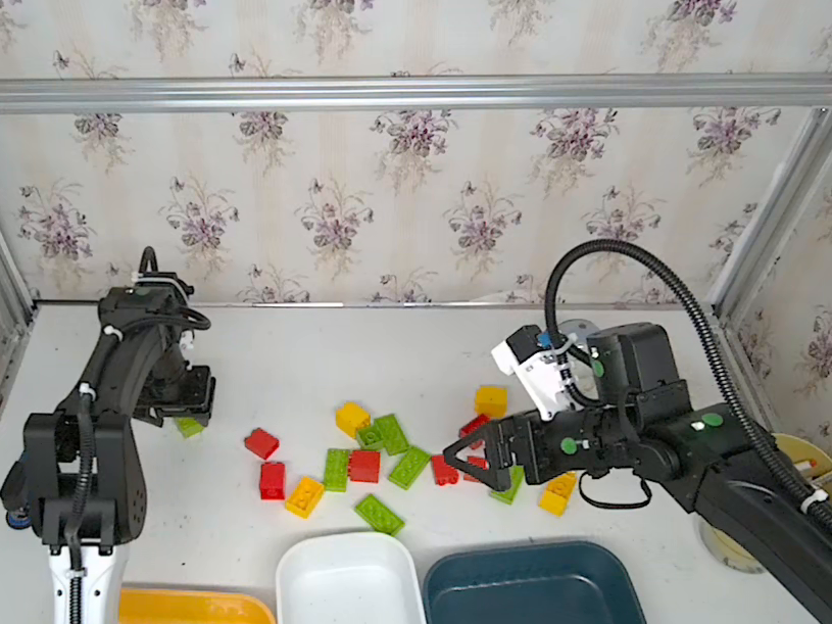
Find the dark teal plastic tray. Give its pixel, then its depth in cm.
(522, 618), 91.6 cm
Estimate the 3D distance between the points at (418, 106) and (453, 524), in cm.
58.8
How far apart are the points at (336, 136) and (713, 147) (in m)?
0.55
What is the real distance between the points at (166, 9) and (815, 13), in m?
0.82
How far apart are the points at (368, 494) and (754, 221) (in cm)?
75.1
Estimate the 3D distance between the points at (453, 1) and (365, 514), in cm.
67.2
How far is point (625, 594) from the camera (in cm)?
85.6
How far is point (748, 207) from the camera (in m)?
1.16
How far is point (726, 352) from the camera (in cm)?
122.3
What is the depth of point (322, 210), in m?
1.17
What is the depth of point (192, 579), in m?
0.95
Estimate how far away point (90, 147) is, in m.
1.10
